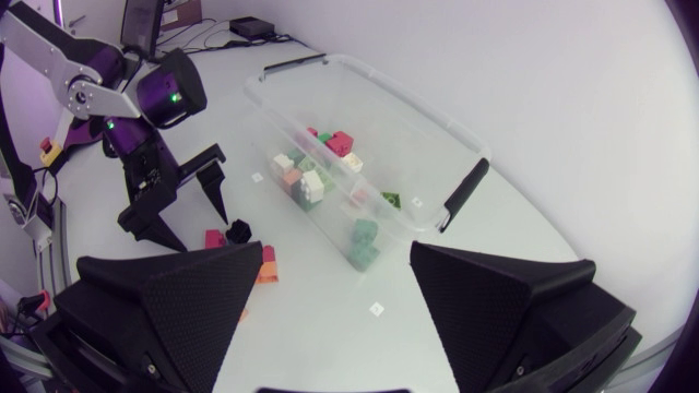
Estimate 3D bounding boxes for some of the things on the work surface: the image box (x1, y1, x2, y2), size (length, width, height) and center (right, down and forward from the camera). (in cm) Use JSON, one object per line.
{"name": "clear plastic bin", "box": [244, 55, 490, 271], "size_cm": [28.5, 19.4, 18.1], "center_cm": [0.6, -4.8, 33.6]}

